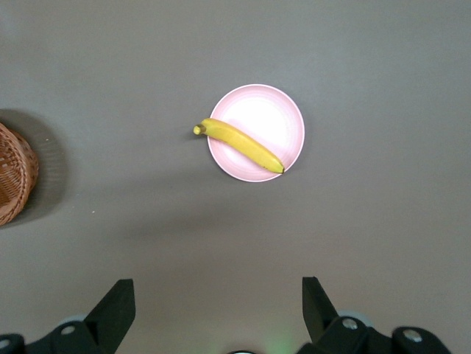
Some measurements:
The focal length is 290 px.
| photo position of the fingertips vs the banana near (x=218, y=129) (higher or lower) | lower |
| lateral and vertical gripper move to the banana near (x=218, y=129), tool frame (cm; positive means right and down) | (-2.2, -10.7) |
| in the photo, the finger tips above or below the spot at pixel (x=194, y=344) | above |
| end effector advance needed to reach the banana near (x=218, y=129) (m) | 0.394 |
